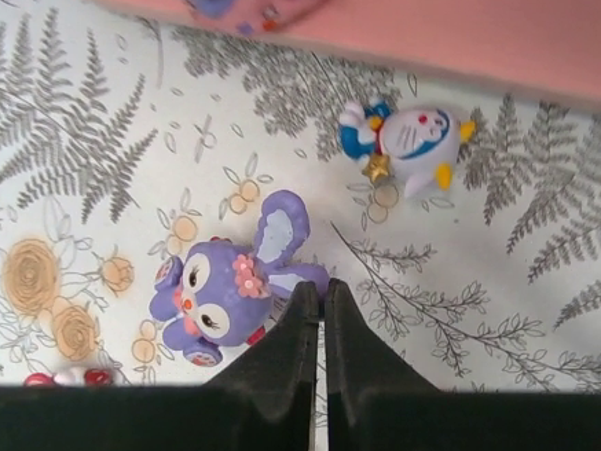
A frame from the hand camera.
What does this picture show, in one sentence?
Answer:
It shows a dark gripper above a plant-patterned surface with a few small colourful toys on it, seen from above.
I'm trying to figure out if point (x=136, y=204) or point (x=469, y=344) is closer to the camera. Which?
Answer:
point (x=469, y=344)
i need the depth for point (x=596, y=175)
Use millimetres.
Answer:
182 mm
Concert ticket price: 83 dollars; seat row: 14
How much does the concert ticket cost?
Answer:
The concert ticket costs 83 dollars.
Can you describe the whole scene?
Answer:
A dark gripper reaches in from the bottom over a pale surface printed with ferns, twigs and round flowers. A purple toy with long ears lies near the gripper's tip, and a small blue-and-white figure with yellow feet lies at the upper right. A pink surface or object runs along the top with part of another toy on it, and a bit of something red and white shows at the lower left.
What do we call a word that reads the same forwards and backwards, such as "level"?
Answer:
It is called a palindrome.
